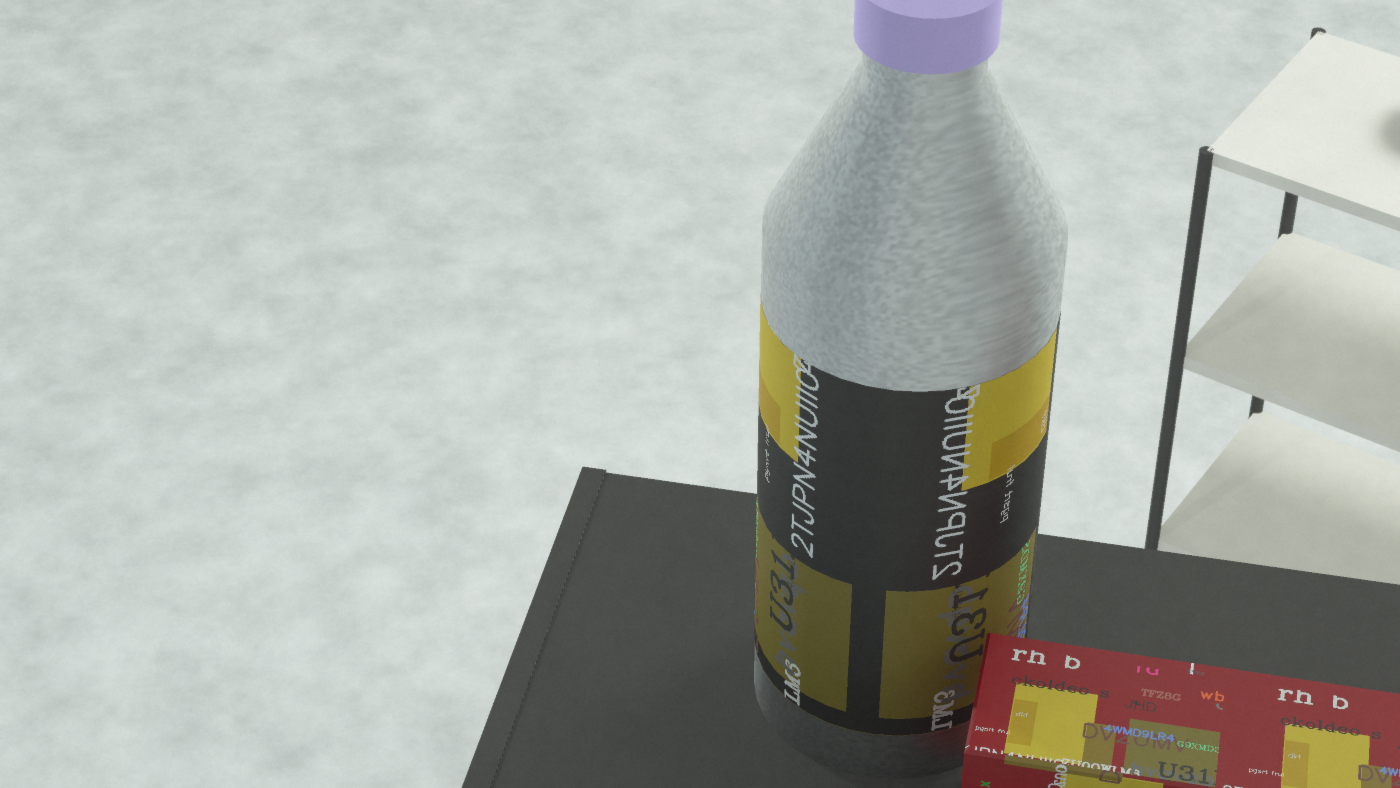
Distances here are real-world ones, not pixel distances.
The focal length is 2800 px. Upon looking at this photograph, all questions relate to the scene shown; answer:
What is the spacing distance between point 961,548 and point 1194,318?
2.450 metres

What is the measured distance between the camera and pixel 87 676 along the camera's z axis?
2601mm

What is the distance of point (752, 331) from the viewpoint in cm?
300.4

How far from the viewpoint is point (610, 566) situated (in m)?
0.723

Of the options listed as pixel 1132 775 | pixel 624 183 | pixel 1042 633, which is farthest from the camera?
pixel 624 183

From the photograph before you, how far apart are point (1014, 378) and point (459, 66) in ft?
9.389

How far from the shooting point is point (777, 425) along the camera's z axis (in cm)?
61.9

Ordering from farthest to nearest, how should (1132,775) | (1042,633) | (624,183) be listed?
(624,183)
(1042,633)
(1132,775)

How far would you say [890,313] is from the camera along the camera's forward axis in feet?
1.897

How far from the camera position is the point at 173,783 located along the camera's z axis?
8.195 ft

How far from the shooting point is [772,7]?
11.529ft

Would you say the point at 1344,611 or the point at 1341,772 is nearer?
the point at 1341,772

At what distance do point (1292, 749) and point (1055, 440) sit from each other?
89.30 inches

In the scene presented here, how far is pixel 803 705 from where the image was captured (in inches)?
26.05

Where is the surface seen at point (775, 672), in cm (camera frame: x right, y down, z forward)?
(1.8, 6.6, 66.6)

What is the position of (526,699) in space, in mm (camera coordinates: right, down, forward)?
(-43, 75, 686)

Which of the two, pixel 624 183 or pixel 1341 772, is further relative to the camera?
pixel 624 183

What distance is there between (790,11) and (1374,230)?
0.796m

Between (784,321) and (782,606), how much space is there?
3.25 inches

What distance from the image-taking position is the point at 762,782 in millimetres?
665

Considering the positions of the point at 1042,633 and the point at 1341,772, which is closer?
the point at 1341,772

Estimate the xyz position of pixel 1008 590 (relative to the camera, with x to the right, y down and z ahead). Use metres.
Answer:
(0.071, 0.045, 0.642)

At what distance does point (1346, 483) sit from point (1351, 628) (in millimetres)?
1369
